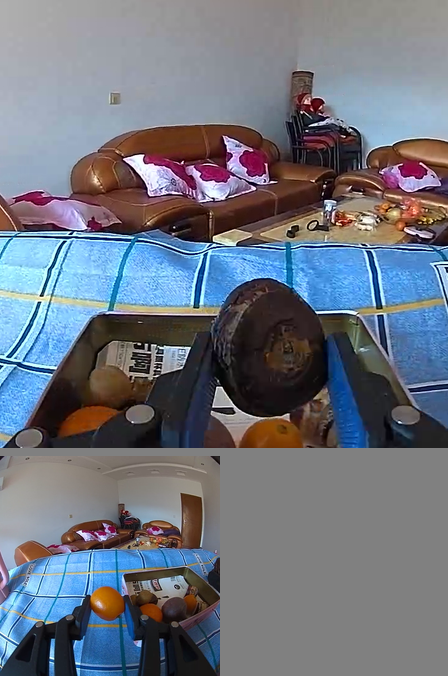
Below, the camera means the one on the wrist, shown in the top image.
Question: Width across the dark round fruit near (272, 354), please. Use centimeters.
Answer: 3.4

